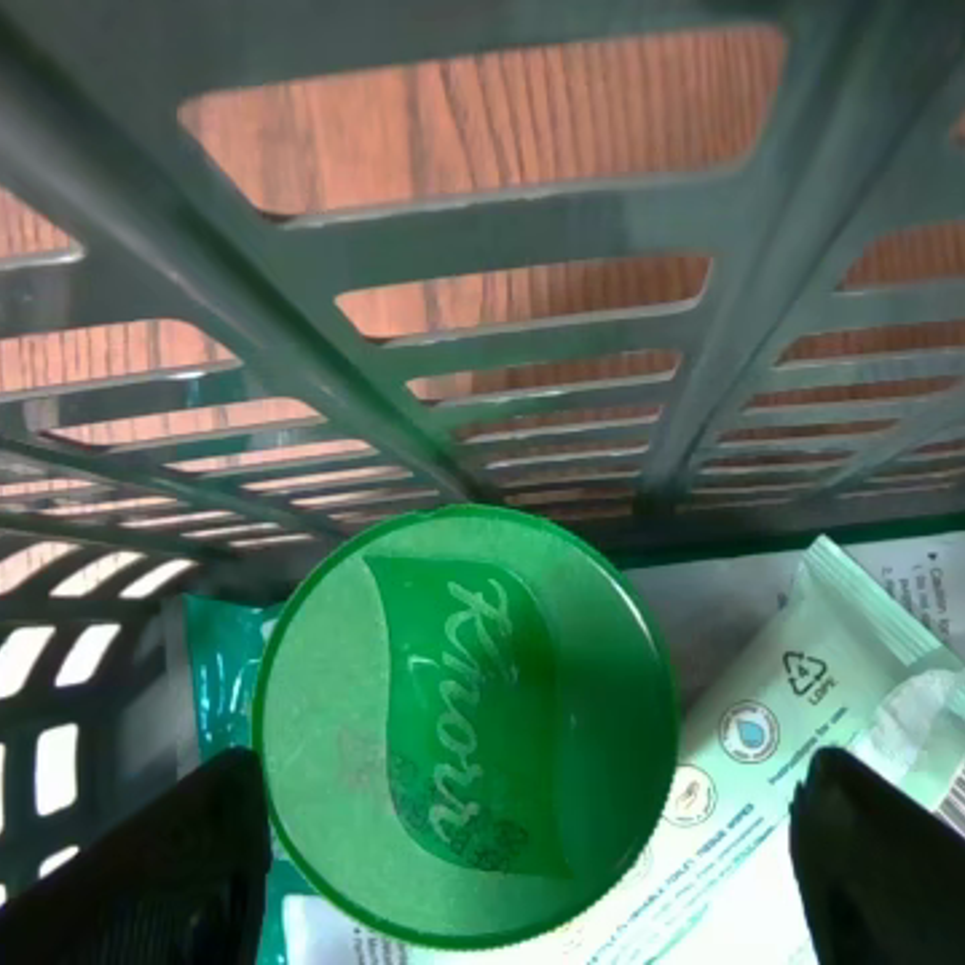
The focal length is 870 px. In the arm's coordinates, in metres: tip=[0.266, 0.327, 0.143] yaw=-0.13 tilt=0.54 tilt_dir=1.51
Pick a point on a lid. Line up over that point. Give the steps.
Lid: pixel (462, 714)
Going straight down, the gripper lands at: (530, 723)
Gap right in the image: about -0.010 m
Gap up in the image: about 0.001 m
Image right, in the arm's axes = (cos(yaw), sin(yaw)) = (cos(-0.13), sin(-0.13)) = (0.992, -0.130)
Image up, in the arm's axes = (-sin(yaw), cos(yaw)) = (0.130, 0.992)
Move = gap right * image right + gap up * image up = -0.010 * (0.992, -0.130) + 0.001 * (0.130, 0.992) = (-0.010, 0.002) m
New position = tip + move = (0.266, 0.327) + (-0.010, 0.002) = (0.256, 0.329) m
Distance to move = sqrt((-0.010)^2 + 0.002^2) = 0.010 m
Lined up before moving (within 0.02 m)? 0.010 < 0.02, so yes
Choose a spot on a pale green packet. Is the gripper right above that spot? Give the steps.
Pale green packet: pixel (939, 741)
Going straight down, the gripper lands at: (530, 723)
Gap right in the image: about 0.089 m
Gap up in the image: about -0.015 m
Image right, in the arm's axes = (cos(yaw), sin(yaw)) = (cos(-0.13), sin(-0.13)) = (0.992, -0.130)
Image up, in the arm's axes = (-sin(yaw), cos(yaw)) = (0.130, 0.992)
Move = gap right * image right + gap up * image up = 0.089 * (0.992, -0.130) + (-0.015) * (0.130, 0.992) = (0.086, -0.026) m
New position = tip + move = (0.266, 0.327) + (0.086, -0.026) = (0.352, 0.301) m
Distance to move = sqrt(0.086^2 + (-0.026)^2) = 0.090 m
Lined up (within 0.02 m)? 0.090 >= 0.02, so no
